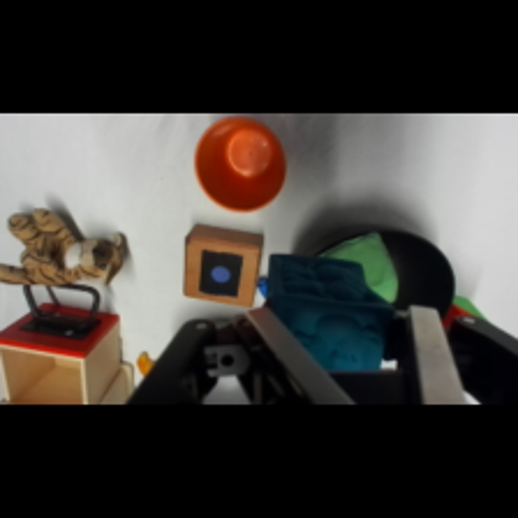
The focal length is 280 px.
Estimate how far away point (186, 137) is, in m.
0.30
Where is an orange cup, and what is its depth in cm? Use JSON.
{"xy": [239, 163], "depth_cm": 30.9}
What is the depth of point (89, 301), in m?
0.42
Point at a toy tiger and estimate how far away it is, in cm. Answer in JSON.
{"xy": [52, 255], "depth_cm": 33.1}
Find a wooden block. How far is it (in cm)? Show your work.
Pixel: (248, 246)
Edge pixels: (185, 259), (258, 271)
Apparent size = √((258 - 185)² + (271 - 259)²) = 74 px
Actual size ≈ 8.8 cm
Depth = focal length · actual size / apparent size = 280 · 8.8 / 74 = 33.3 cm
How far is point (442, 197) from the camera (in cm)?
31.2
